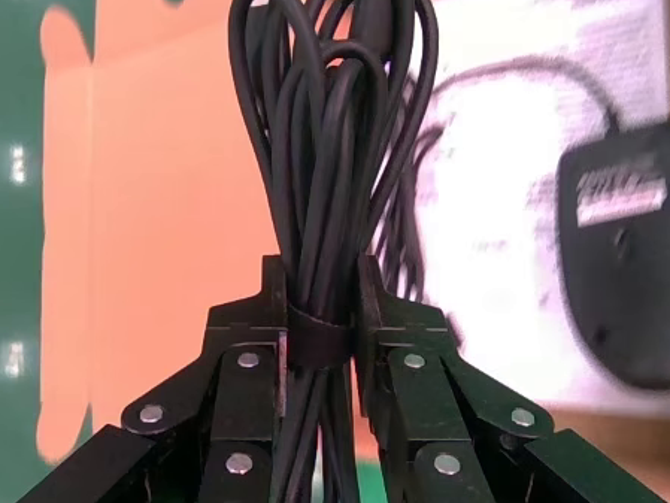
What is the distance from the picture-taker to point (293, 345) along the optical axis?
156 mm

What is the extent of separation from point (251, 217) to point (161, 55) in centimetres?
14.2

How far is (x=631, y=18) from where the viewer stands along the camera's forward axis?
28.3 centimetres

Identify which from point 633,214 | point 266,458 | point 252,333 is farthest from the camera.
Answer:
point 633,214

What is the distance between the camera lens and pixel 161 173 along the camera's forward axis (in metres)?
0.446

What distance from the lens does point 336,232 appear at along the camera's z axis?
0.500 feet

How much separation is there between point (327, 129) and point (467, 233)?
189 mm

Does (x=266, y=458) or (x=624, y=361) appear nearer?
(x=266, y=458)

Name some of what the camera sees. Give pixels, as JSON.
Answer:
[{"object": "data cable", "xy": [336, 126]}]

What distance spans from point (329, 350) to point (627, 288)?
6.67 inches

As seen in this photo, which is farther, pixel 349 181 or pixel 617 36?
pixel 617 36

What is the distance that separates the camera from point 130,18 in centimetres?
46.4

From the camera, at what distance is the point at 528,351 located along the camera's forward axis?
30.6 cm

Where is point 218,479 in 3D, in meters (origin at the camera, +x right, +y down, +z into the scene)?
(-0.017, 0.032, 0.090)

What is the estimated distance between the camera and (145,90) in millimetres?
457

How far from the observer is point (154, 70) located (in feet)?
1.480

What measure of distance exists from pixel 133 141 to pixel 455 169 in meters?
0.251

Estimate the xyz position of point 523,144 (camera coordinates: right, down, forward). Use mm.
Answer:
(86, -49, 307)
